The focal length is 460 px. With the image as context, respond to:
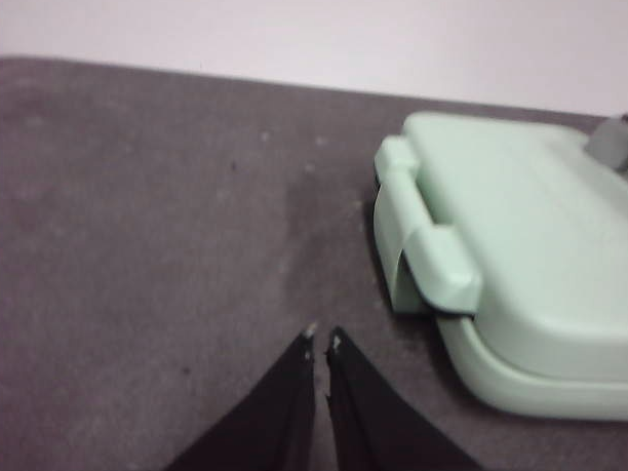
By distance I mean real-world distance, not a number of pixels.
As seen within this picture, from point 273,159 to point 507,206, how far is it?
0.27 m

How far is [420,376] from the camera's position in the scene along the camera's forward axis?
273mm

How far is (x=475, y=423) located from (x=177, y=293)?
0.638 feet

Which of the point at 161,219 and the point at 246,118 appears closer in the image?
the point at 161,219

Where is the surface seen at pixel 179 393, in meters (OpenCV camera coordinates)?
(-0.070, 0.082, 0.246)

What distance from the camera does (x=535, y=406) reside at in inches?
8.83

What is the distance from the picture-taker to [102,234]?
0.34 meters

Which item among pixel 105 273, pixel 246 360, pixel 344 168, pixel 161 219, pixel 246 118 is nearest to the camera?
pixel 246 360

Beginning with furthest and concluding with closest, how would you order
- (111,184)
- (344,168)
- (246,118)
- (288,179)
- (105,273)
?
(246,118), (344,168), (288,179), (111,184), (105,273)

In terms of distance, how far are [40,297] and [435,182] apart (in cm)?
25.6

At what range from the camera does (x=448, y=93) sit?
71.9 cm

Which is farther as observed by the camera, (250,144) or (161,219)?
(250,144)

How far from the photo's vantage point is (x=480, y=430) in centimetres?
24.8

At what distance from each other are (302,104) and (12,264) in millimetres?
419

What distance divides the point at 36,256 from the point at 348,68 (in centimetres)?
50.8

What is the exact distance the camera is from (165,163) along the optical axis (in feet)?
1.46

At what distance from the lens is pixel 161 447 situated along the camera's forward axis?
0.22 m

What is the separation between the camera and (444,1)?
642 mm

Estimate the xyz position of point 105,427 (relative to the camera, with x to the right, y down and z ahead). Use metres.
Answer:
(-0.100, 0.092, 0.226)

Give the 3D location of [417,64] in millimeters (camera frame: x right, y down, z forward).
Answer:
(153, -255, 689)

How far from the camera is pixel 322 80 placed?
0.69m

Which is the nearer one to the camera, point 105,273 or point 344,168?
point 105,273

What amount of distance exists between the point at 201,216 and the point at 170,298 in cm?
9.8
